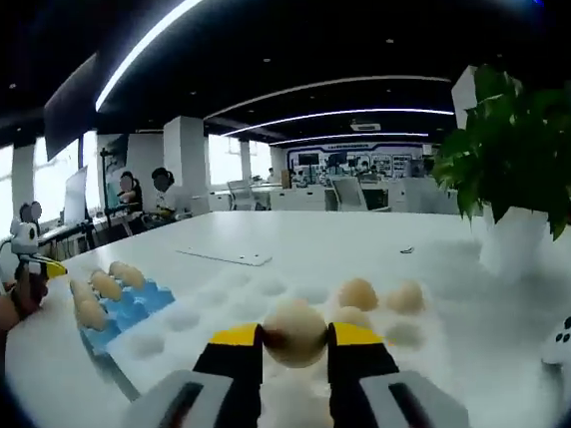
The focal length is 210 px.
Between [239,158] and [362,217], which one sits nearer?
[362,217]

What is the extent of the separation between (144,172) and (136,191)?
2.422 meters

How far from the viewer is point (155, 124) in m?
3.767

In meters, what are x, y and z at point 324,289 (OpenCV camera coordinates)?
(0.046, 0.089, 0.232)

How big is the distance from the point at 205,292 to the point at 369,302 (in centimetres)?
19.3

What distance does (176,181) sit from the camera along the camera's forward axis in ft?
13.025

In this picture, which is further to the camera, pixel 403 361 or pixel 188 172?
pixel 188 172

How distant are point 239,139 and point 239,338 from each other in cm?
609.1

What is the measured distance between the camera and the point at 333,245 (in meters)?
0.472

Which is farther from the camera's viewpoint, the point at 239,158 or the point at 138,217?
the point at 239,158

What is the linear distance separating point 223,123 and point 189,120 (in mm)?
1133

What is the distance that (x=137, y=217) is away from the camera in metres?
1.980

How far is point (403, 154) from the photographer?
186.85 inches

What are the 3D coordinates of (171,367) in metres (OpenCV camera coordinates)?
(-0.094, 0.120, 0.115)

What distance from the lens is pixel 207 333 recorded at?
0.533 feet

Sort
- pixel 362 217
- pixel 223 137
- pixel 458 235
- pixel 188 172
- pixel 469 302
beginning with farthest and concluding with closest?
pixel 223 137, pixel 188 172, pixel 362 217, pixel 458 235, pixel 469 302

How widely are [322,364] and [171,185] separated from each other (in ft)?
7.998

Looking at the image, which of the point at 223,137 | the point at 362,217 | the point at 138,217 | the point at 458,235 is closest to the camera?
the point at 458,235

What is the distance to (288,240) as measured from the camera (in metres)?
0.543

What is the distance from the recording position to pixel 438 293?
22.0 centimetres

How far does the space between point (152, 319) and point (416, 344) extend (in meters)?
0.256

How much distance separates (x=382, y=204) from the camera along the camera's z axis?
7.796ft

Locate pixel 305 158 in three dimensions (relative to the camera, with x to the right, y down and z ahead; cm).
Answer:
(54.3, -151.8, 554.5)
